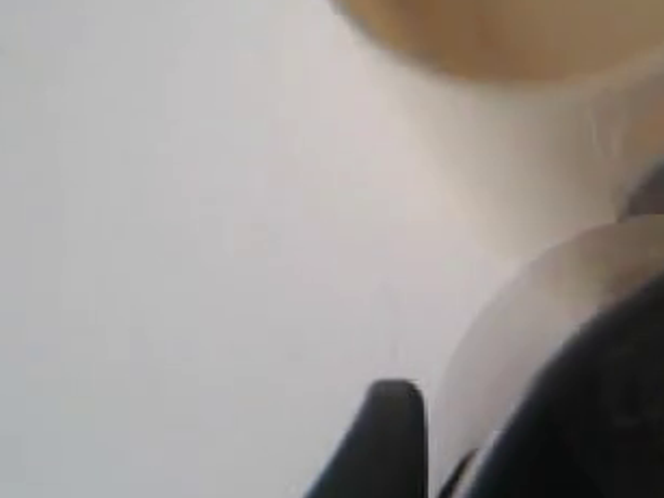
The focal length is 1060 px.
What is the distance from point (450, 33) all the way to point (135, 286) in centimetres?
14.9

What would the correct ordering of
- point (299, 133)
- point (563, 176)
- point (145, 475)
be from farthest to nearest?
point (299, 133) > point (145, 475) > point (563, 176)

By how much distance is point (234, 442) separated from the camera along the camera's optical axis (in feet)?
1.218

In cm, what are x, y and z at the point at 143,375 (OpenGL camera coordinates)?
(-6.6, -4.4, -38.9)

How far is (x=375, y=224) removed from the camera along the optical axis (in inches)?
15.20

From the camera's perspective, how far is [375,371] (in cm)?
36.6

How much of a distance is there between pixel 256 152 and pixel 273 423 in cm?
10.4

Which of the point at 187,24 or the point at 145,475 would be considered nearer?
the point at 145,475

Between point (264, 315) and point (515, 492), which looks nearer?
point (515, 492)

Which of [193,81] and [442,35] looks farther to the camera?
[193,81]

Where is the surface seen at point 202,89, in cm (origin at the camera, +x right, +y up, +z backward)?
(-5.1, 6.3, -42.6)

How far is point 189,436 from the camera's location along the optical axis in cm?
37.6

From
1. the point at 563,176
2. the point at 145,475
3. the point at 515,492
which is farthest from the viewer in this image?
the point at 145,475

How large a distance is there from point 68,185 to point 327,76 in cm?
10.9

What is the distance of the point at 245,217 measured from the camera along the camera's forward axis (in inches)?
15.78

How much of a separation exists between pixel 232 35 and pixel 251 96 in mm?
30

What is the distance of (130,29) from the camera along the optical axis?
1.459 ft

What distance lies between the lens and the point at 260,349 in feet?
1.249

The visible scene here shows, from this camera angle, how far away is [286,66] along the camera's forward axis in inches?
16.51

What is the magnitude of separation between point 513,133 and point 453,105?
0.015 m

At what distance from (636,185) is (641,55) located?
102 mm

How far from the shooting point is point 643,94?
0.734ft

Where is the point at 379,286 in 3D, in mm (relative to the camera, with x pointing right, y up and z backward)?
(17, -13, -377)
